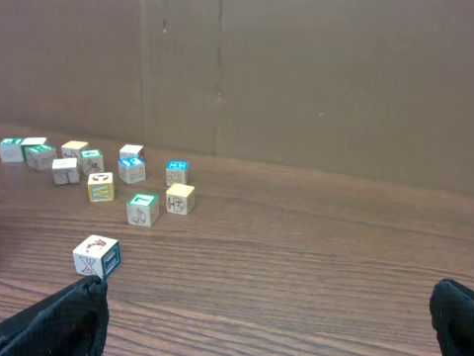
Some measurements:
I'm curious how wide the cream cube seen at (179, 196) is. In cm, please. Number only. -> 3.7
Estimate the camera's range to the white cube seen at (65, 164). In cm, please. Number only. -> 47.0
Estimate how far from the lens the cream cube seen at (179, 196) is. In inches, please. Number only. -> 17.0
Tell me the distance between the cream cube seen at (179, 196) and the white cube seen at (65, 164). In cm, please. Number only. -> 19.0
